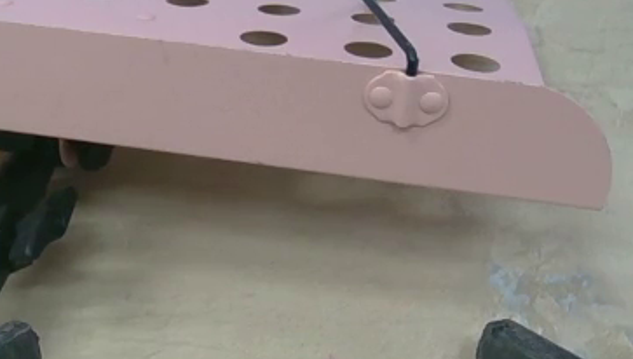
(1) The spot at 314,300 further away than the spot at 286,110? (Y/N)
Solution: Y
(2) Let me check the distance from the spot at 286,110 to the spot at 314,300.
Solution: 10.0 cm
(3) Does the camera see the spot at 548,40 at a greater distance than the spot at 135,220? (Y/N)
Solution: Y
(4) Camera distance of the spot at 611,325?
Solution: 29.5 cm
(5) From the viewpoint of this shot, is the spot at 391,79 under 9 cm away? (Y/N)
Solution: N
